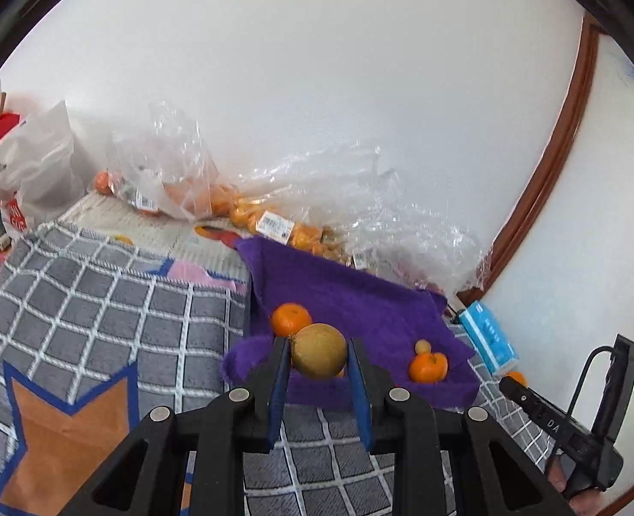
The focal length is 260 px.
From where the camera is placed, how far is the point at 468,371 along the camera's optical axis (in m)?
0.315

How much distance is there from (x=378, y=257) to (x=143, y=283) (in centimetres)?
36.2

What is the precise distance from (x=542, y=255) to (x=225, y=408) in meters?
0.816

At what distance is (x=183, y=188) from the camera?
0.283 metres

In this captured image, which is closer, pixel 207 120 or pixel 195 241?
pixel 195 241

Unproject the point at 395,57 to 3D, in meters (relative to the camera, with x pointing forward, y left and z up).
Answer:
(0.379, -0.148, 0.388)

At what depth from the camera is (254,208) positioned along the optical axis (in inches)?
16.33

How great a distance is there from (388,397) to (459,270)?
59.5cm

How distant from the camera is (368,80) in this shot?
15.82 inches

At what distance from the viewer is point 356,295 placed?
1.305 feet

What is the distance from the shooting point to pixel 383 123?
453 millimetres

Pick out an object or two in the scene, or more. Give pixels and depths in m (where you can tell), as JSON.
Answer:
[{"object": "small yellow fruit", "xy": [423, 347]}, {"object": "tangerine", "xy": [291, 319], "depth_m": 0.247}, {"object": "brown kiwi", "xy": [319, 351], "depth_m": 0.107}, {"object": "purple towel", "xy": [365, 302], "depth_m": 0.397}]

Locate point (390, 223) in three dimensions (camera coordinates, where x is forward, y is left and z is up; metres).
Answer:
(0.449, -0.128, 0.062)

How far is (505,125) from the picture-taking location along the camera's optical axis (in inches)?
18.84

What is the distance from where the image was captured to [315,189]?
0.432 m

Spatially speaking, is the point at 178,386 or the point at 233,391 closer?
the point at 233,391

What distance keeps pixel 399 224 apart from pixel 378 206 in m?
0.053

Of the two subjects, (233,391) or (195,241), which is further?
(195,241)
